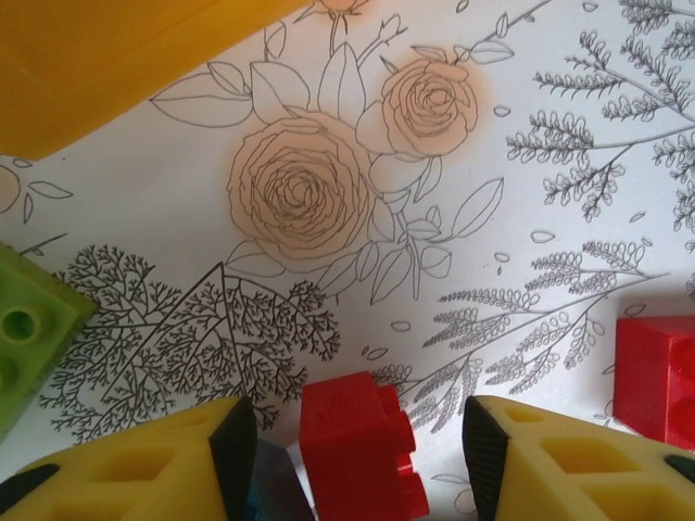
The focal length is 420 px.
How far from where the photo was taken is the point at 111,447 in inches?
2.71

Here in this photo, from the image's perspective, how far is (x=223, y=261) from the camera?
11.4 centimetres

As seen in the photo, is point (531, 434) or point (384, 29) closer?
point (531, 434)

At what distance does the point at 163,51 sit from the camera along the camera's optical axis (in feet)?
0.351

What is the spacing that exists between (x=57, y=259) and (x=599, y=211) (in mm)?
150

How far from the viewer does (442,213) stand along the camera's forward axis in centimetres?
11.7

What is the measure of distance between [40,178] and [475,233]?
0.116 m

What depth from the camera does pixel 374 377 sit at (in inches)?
4.73

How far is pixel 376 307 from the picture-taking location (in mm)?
118

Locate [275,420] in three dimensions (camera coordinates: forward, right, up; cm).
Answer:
(11.9, -2.1, -4.5)

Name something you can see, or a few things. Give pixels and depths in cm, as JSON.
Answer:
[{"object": "red brick", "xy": [356, 434], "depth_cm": 8.7}, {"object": "lime brick", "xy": [27, 326], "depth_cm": 10.0}, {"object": "counter", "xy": [565, 217], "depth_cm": 12.0}, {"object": "blue brick", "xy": [274, 479], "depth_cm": 10.3}]

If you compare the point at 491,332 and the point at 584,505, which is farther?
the point at 491,332

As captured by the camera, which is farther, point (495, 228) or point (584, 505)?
point (495, 228)

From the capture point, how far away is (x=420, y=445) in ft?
0.403

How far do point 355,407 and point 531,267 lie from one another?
0.211ft

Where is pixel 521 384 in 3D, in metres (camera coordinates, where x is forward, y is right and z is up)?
(0.124, 0.050, -0.036)

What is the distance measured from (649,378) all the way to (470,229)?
63 mm

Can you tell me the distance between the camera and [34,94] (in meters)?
0.103
